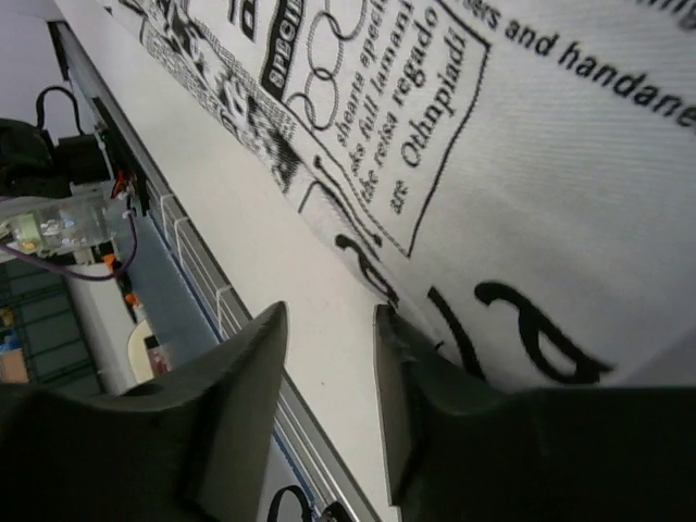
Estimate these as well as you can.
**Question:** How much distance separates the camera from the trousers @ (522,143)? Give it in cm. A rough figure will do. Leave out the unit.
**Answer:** 8

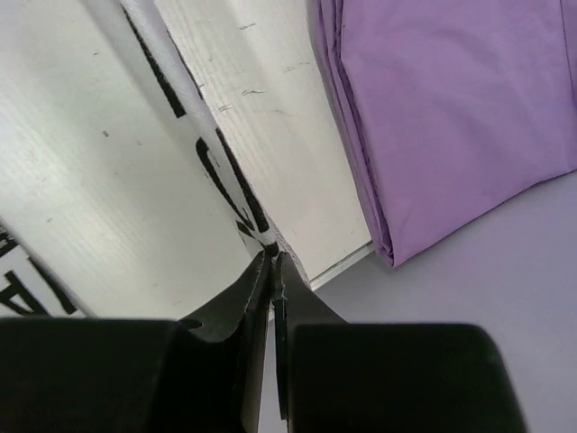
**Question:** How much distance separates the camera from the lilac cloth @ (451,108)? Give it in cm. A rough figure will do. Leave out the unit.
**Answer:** 28

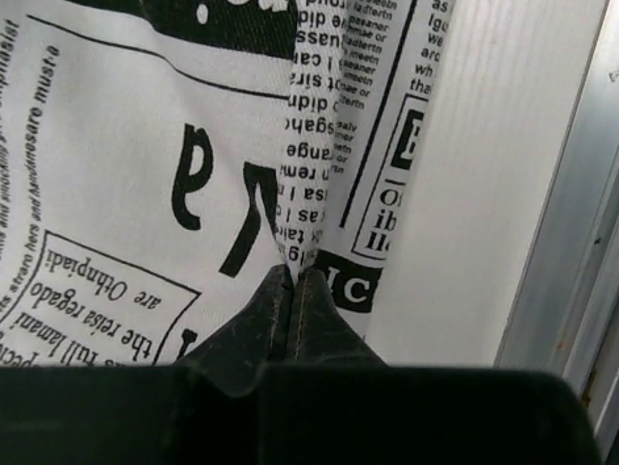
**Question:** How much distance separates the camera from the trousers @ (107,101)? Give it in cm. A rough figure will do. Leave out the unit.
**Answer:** 18

